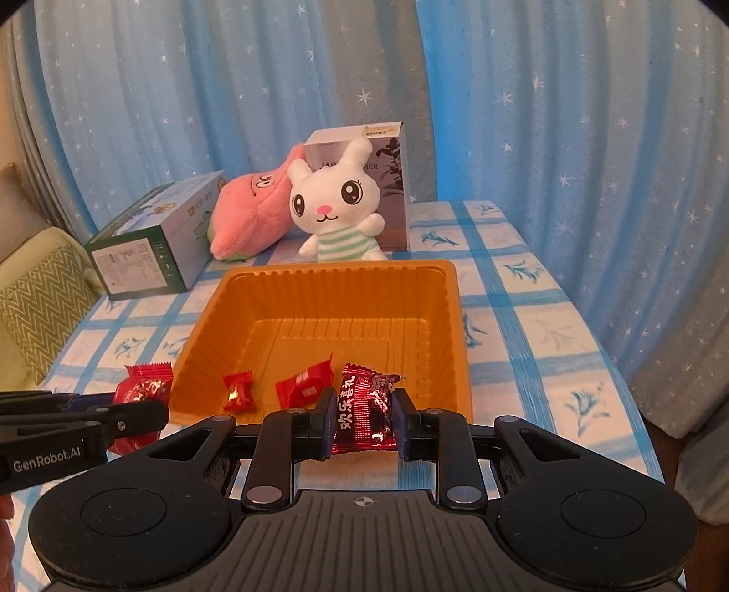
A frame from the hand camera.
* **the dark red candy at <365, 408> depth estimate (centimetres):** 14
* **the point at <361, 113> / the tabletop at <524, 328> distance (centimetres):** 46
* **farther from lens, the point at <520, 246> or the tabletop at <524, 328>:** point at <520, 246>
* **distance between the dark red candy at <365, 408> and the point at <240, 158> (centimetres):** 79
* **depth of the point at <459, 140> (centimetres):** 60
* **camera depth of the point at <240, 158> (centimetres):** 73
* **the point at <313, 418> depth (from camera) (centimetres):** 10
* **depth at the point at <182, 88> (centimetres):** 59
